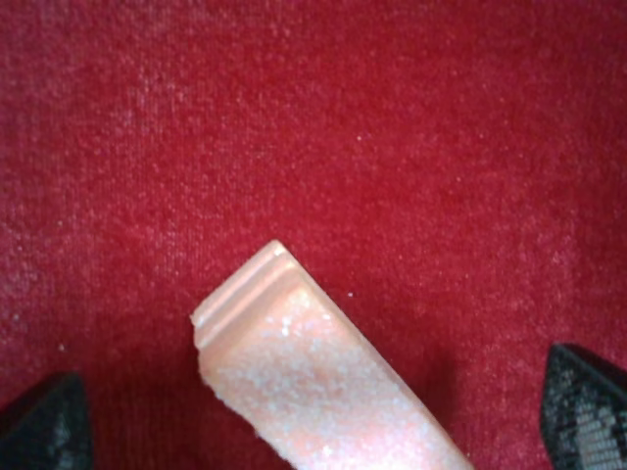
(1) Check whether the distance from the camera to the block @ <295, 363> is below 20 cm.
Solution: Yes
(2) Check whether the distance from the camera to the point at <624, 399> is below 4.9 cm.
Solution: No
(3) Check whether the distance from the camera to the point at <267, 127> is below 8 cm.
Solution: No
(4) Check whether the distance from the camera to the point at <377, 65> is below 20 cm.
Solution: Yes
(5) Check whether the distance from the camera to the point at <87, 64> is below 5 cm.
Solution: No
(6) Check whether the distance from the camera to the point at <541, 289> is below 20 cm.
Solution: Yes
